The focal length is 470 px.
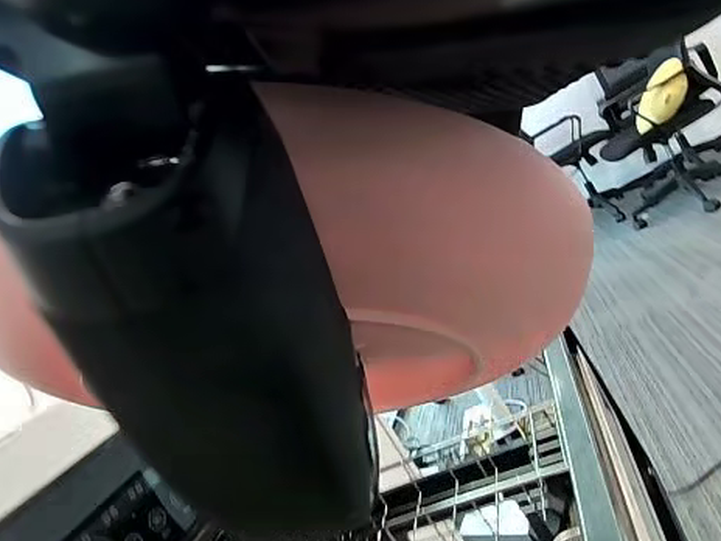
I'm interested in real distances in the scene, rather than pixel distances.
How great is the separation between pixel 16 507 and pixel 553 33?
37.8cm

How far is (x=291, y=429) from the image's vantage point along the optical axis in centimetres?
6.4

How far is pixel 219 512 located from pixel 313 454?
16 millimetres

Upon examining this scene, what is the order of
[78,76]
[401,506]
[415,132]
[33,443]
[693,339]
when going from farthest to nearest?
[693,339]
[401,506]
[33,443]
[415,132]
[78,76]

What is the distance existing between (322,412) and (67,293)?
0.112 ft

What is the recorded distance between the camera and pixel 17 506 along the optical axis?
299mm

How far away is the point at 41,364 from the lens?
9.0 cm

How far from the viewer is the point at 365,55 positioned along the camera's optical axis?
53mm

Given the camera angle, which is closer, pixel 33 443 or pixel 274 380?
pixel 274 380

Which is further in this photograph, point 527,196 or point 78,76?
point 527,196

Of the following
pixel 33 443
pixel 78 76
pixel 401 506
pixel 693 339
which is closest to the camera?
pixel 78 76

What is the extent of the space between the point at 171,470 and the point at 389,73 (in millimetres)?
60

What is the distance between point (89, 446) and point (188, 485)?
1.108 feet

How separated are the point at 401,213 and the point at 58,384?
7.6 cm

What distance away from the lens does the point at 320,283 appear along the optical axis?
0.062 metres

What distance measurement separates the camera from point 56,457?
32.4 centimetres

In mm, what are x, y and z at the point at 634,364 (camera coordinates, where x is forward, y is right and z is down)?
(1382, 809, 277)

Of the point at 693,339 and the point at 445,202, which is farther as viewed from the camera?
the point at 693,339

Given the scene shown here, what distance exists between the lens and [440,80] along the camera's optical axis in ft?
0.203

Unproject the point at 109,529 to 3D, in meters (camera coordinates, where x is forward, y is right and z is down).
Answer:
(0.356, -0.181, 0.185)

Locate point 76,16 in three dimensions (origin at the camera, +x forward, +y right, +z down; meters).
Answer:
(0.045, -0.028, -0.025)

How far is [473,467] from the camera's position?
518mm

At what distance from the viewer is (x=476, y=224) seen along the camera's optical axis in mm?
75
